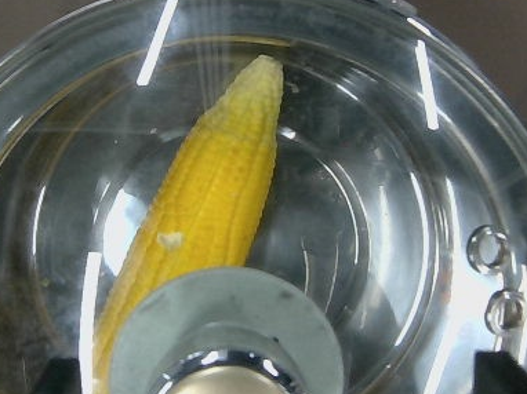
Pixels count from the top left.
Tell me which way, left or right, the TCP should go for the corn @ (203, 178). Left.
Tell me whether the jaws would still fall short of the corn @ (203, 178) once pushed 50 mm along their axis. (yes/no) Yes.
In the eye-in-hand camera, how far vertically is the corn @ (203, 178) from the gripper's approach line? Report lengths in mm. 32 mm up.
